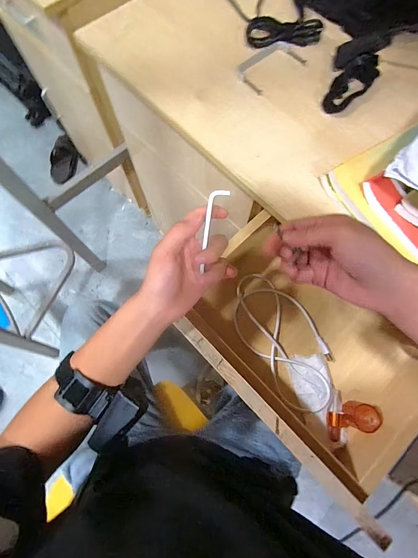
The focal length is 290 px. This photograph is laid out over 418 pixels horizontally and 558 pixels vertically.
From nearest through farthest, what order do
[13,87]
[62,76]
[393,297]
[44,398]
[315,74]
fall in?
[393,297], [44,398], [315,74], [62,76], [13,87]

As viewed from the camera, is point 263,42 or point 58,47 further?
point 58,47

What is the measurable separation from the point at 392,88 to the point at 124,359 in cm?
55.5

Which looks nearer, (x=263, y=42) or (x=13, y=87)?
(x=263, y=42)

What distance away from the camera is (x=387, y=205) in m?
0.344

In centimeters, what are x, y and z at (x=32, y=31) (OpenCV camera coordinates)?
(-39.8, -55.9, 65.7)

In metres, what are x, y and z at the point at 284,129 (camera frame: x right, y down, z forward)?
(0.107, -0.213, 0.415)

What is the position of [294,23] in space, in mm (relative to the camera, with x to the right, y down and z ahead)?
(134, -400, 455)

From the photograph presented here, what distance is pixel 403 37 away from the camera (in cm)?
48.3

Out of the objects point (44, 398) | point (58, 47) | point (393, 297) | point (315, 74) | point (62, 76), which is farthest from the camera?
point (62, 76)

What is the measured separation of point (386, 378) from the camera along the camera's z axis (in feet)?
1.493

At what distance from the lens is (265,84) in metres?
0.438

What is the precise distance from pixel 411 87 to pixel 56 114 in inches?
41.15

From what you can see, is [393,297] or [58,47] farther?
[58,47]

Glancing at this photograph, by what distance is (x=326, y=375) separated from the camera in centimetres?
44.0

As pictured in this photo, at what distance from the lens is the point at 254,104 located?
430 mm

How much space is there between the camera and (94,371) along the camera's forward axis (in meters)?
0.311

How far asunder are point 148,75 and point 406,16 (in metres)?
0.447

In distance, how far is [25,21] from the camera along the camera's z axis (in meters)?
0.626

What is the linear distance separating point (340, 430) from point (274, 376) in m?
0.120

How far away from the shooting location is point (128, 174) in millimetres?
928

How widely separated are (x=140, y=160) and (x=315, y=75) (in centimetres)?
44.2

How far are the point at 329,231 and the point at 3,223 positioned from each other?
1.326m
